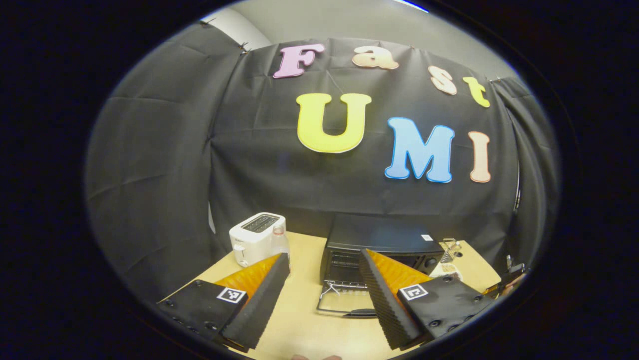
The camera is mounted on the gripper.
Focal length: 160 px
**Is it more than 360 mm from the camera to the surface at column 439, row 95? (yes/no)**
yes

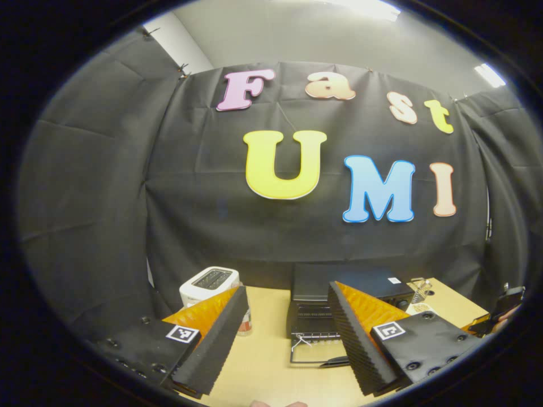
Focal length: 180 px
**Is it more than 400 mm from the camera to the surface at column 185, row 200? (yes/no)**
yes

